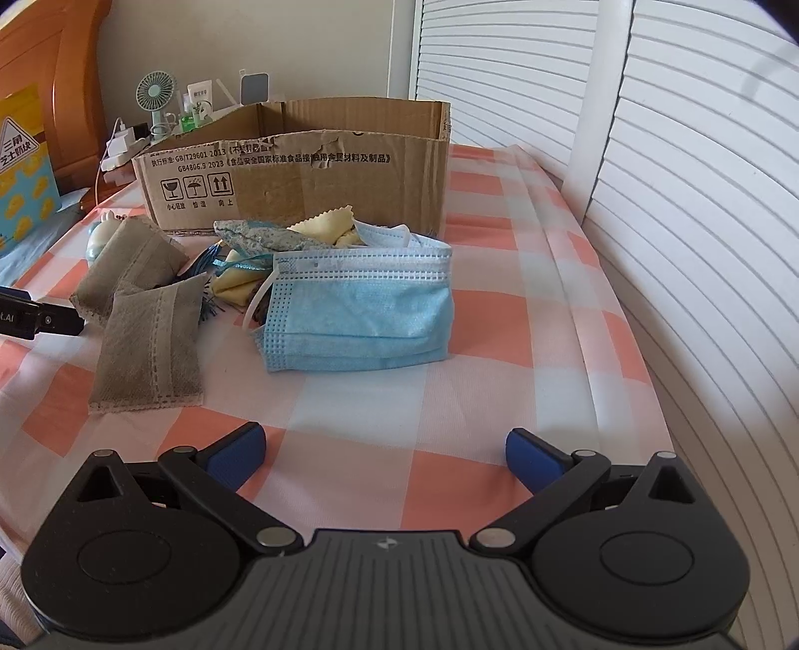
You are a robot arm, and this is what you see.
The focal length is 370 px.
Of the cardboard box at (284, 163) and the pink-and-white checked cloth at (406, 448), the one sitting further away is the cardboard box.
The real-world width of the light-blue face mask at (375, 308) is close to 6 centimeters.
The actual length of the light-blue face mask at (375, 308) is close to 8 centimeters.
Between the cardboard box at (284, 163) and the light-blue face mask at (375, 308), the distance is 14 centimeters.
